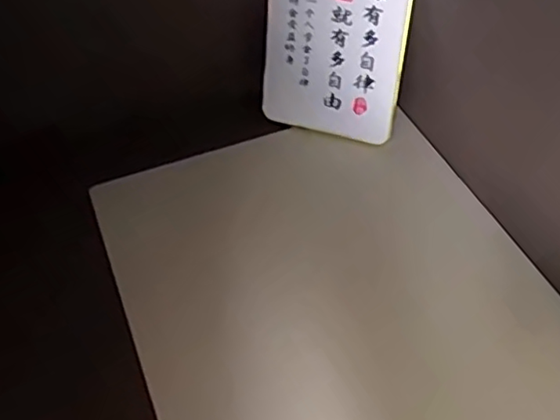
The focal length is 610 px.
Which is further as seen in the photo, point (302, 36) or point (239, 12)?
point (239, 12)

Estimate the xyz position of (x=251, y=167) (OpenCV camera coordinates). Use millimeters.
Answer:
(-36, -63, 911)

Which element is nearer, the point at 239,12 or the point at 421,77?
the point at 421,77

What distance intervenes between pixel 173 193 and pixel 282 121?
0.184 m

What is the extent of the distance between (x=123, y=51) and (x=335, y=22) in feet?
1.135

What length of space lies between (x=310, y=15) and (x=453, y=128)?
248 millimetres

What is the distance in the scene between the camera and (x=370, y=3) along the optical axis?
76.5 centimetres

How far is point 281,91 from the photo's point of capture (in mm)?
875

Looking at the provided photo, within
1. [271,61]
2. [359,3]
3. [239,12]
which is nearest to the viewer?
[359,3]

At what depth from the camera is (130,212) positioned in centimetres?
91.2

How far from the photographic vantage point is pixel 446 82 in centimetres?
80.9

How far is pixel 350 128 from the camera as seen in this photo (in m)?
0.854

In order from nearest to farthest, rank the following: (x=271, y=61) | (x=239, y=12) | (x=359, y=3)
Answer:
(x=359, y=3), (x=271, y=61), (x=239, y=12)

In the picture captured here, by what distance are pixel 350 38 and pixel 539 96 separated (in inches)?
10.82

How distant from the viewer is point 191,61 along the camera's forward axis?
3.481 ft

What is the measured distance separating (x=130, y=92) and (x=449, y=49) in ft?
1.755

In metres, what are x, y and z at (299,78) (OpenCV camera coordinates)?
(0.029, -0.182, 0.853)

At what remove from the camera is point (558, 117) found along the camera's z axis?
80.3cm

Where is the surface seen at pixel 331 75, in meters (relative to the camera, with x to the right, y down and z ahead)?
(0.071, -0.183, 0.829)

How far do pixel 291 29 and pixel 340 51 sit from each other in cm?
7.1

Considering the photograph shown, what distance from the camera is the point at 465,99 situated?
81.4 centimetres

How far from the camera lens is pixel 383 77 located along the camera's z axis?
80.7 cm

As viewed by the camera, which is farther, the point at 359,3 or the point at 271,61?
the point at 271,61
